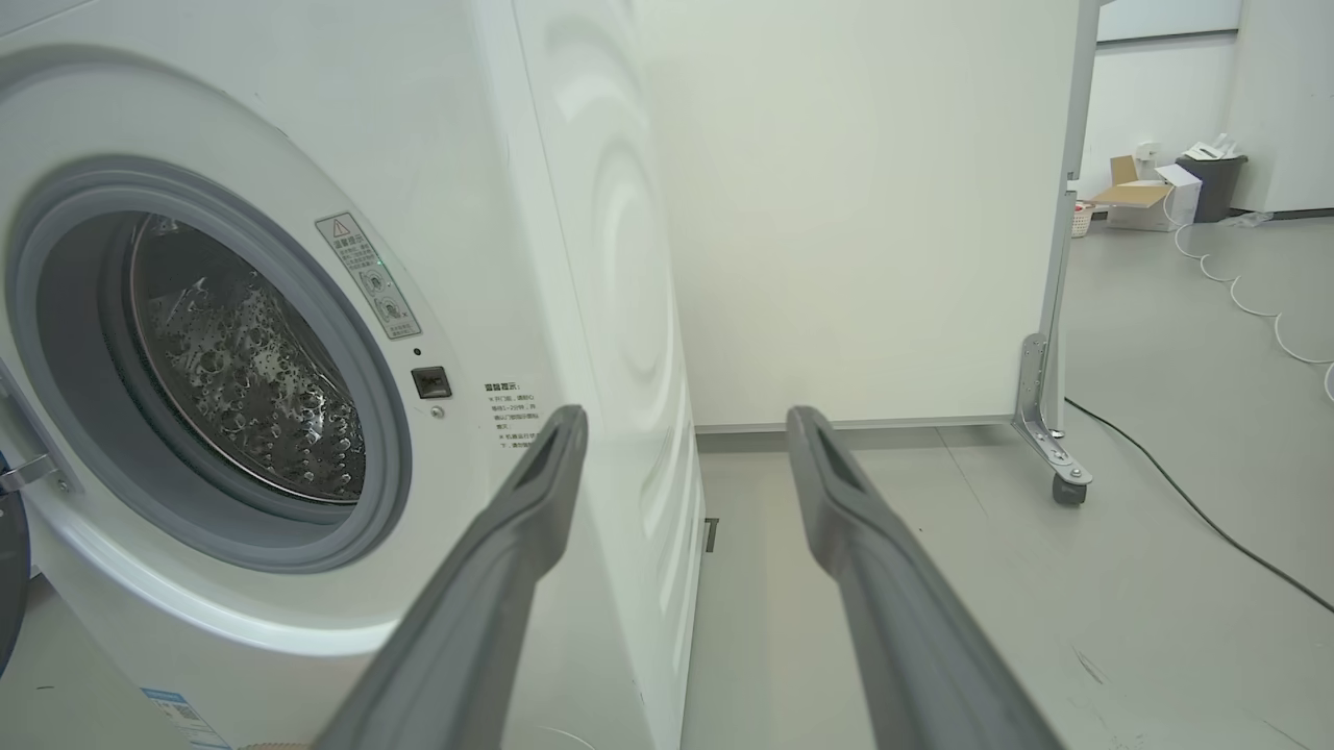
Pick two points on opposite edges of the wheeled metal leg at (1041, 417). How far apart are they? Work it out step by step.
Actual size ~ 26.2 cm
Edges: (1021, 354), (1069, 504)
Apparent size = sqrt((1069 - 1021)**2 + (504 - 354)**2) = 157 px
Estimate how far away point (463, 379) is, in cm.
30.5
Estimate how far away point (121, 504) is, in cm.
43.3
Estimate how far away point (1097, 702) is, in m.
0.520
